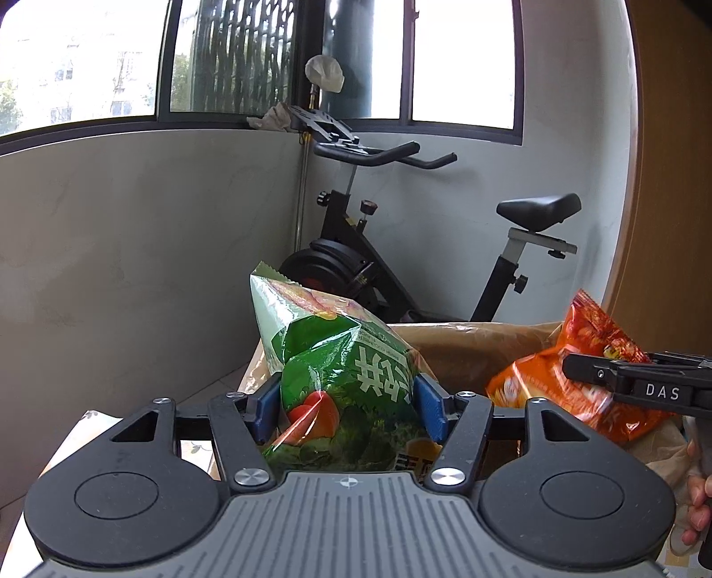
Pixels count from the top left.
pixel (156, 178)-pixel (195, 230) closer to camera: pixel (156, 178)
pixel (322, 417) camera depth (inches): 4
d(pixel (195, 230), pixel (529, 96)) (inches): 50
